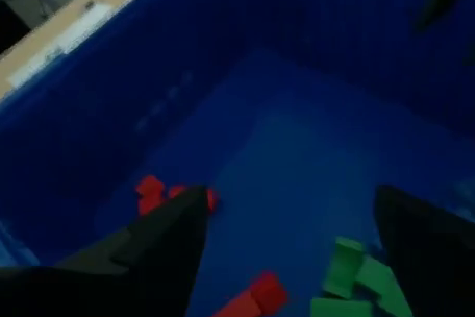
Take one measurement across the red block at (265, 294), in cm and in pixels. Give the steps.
Physical span ≈ 3.3 cm
Endpoints: (256, 301), (282, 285)
Apparent span = sqrt((282 - 256)^2 + (301 - 285)^2) = 31 px
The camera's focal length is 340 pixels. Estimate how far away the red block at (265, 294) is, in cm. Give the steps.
Distance = focal length * physical span / apparent span = 340 * 3.3 / 31 = 36.2 cm
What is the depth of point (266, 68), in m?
0.559
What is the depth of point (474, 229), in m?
0.073
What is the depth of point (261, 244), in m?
0.415
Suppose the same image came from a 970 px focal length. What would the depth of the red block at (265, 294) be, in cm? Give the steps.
Distance = focal length * physical span / apparent span = 970 * 3.3 / 31 = 103.3 cm
